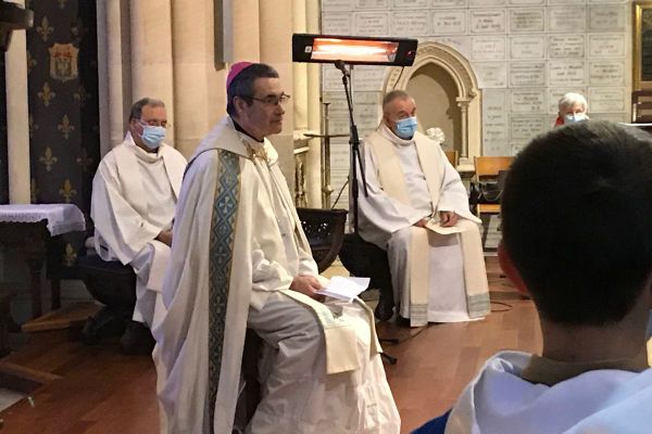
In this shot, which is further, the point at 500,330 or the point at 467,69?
the point at 467,69

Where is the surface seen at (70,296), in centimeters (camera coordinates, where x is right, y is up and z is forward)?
(-169, -53, 708)

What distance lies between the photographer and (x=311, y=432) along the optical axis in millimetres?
3791

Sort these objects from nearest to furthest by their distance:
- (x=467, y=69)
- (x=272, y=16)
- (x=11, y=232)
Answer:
(x=11, y=232) < (x=272, y=16) < (x=467, y=69)

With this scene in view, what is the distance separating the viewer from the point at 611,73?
10922mm

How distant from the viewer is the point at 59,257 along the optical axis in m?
6.95

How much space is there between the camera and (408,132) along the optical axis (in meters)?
7.17

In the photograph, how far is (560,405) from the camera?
3.06 feet

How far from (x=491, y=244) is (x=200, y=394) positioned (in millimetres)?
6972

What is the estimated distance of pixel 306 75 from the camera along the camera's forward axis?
407 inches

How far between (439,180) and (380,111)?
410cm

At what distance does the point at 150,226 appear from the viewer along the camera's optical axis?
6.03 m

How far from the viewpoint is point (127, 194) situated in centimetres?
612

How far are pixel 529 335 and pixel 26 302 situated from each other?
325cm

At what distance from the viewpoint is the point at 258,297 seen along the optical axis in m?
3.91

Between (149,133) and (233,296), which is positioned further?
(149,133)

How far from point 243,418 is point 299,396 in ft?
1.08

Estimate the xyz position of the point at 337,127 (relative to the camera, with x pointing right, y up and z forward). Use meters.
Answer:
(0.12, 0.93, 11.19)

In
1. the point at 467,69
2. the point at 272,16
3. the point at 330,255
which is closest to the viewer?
the point at 330,255

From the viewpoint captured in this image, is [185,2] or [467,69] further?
[467,69]

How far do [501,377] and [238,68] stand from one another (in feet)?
11.2

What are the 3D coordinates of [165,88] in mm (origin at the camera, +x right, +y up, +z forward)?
(-1002, 805, 6715)

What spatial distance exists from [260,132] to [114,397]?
1.61 m
